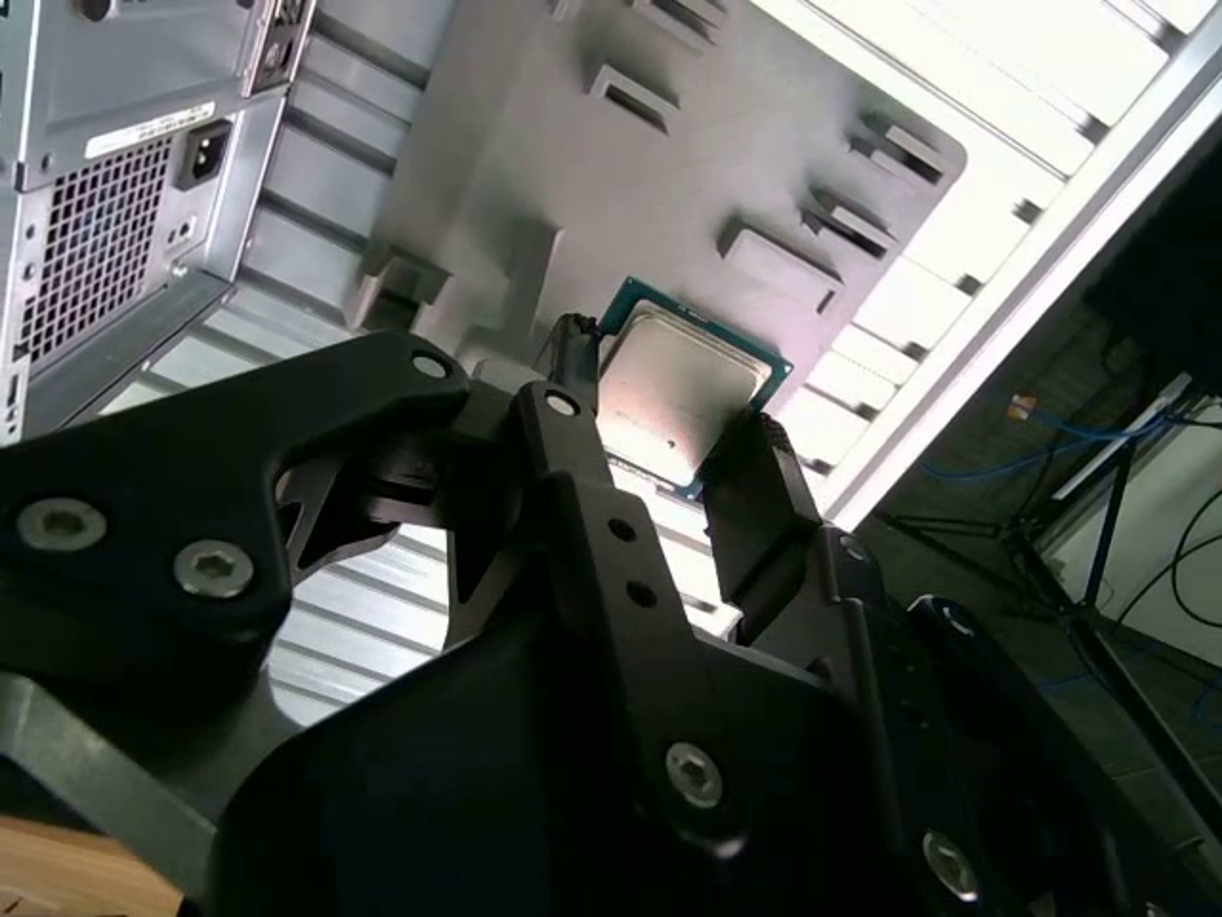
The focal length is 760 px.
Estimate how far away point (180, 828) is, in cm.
6.0
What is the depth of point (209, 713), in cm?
6.6
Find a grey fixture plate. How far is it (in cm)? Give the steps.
Position in the image: (766, 125)
Edge pixels: (402, 162), (929, 213)
Size in pixels = sqrt((929 - 402)^2 + (213 - 162)^2) = 529 px
True size ≈ 23.4 cm
Depth = focal length * true size / size in pixels = 760 * 23.4 / 529 = 33.6 cm
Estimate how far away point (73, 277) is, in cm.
24.0
